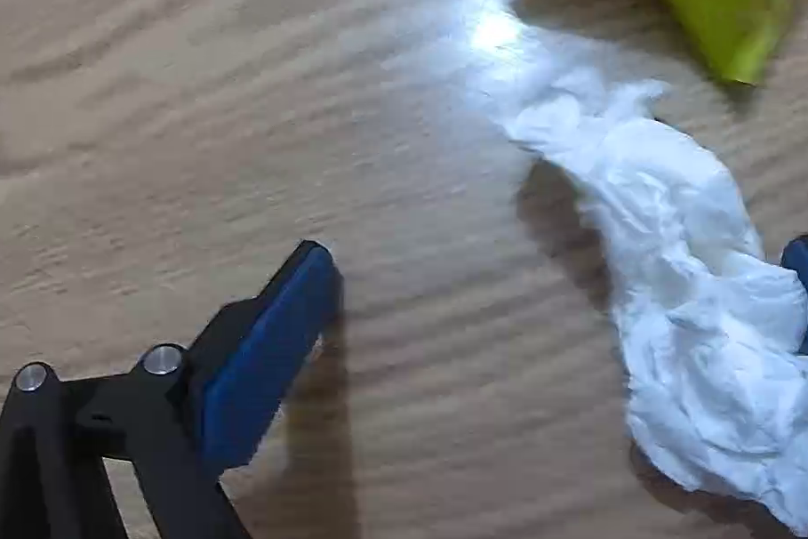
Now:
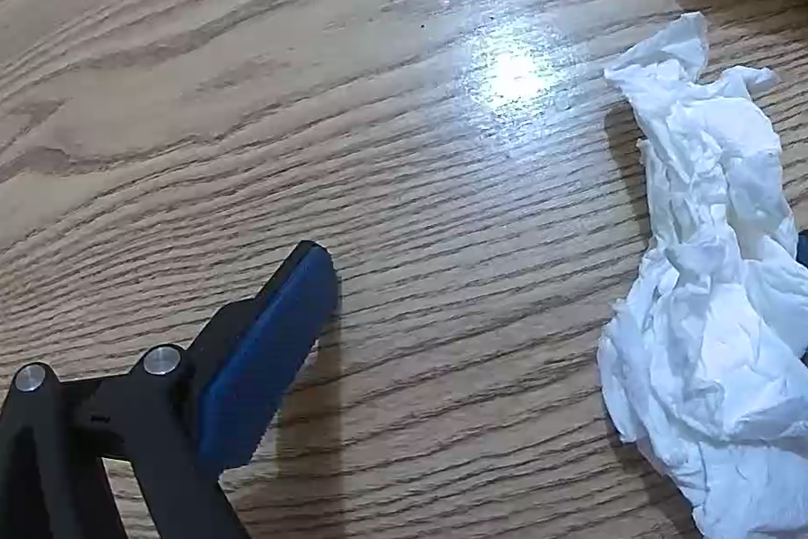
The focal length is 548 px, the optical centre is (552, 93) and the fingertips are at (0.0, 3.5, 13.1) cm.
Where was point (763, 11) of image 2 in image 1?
[614, 11]
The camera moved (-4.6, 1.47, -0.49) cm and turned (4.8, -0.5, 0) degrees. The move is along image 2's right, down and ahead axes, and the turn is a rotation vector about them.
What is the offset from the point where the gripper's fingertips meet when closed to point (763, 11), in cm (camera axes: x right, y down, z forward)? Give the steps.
Match in image 1: (614, 11)
Lens distortion: too large to triangulate
Depth ≈ 15.1 cm
Right of the camera ≈ 6.2 cm
Down from the camera ≈ -2.4 cm
From the fingertips = (right, down, depth) - fingertips = (6.2, -2.4, 15.1) - (0.0, 3.5, 13.1) = (6.2, -5.9, 2.0) cm
Between the fingers? no
